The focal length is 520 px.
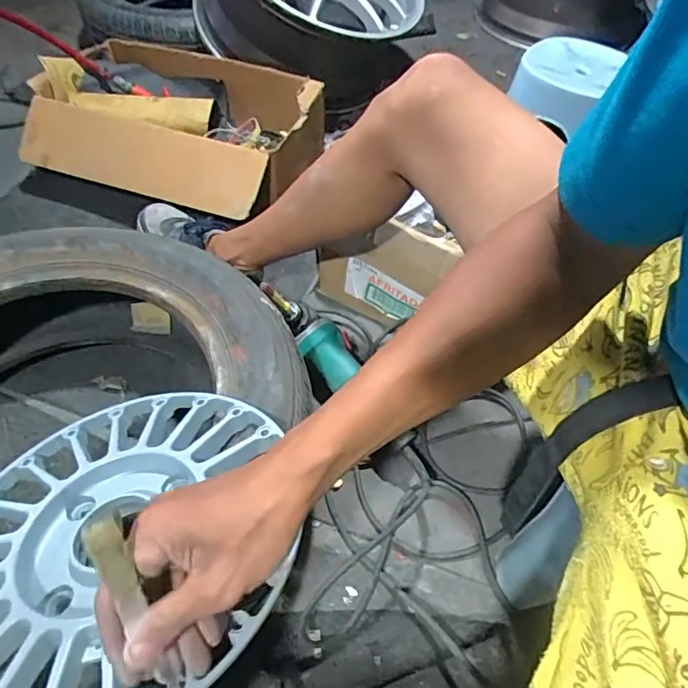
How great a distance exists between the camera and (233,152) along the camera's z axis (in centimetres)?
88.2

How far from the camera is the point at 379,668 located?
54.3 cm

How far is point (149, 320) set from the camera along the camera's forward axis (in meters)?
0.826

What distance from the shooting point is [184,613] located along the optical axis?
286 mm

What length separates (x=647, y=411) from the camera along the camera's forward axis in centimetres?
34.2

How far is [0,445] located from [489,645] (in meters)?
0.639

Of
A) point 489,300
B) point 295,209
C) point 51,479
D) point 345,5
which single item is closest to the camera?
point 489,300

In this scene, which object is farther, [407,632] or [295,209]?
[295,209]

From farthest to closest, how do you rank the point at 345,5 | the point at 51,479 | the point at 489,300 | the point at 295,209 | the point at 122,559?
the point at 345,5, the point at 295,209, the point at 51,479, the point at 489,300, the point at 122,559

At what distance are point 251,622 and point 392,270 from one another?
1.762ft

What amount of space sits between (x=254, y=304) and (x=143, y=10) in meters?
1.006

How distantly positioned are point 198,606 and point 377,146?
0.452m

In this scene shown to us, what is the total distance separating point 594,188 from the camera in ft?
0.980

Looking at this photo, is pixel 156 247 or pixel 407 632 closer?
pixel 407 632

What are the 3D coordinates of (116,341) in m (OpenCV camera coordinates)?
(-0.330, -0.004, 0.760)

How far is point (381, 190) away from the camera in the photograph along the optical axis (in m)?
0.584

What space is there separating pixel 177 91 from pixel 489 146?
2.879 ft

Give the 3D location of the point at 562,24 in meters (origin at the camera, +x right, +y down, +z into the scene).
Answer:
(0.580, -0.845, 1.379)

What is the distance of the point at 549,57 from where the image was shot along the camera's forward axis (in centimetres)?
103.4

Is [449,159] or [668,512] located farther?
[449,159]

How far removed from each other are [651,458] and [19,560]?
474 millimetres

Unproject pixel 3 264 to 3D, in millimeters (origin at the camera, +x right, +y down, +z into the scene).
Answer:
(-418, -97, 644)

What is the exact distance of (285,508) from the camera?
29.5cm
